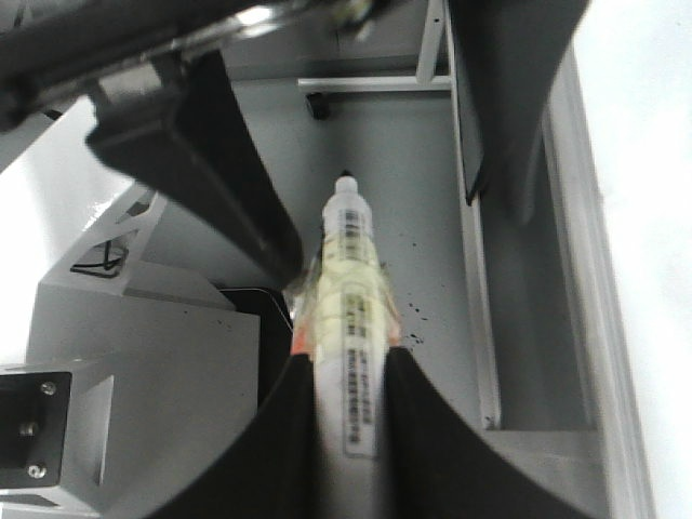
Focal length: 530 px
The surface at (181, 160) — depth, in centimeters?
11.7

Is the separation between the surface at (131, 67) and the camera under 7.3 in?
yep

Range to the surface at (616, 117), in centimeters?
28.1

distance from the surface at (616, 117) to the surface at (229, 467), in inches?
11.0

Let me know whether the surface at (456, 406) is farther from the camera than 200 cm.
nope

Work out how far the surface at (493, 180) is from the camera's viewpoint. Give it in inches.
5.8

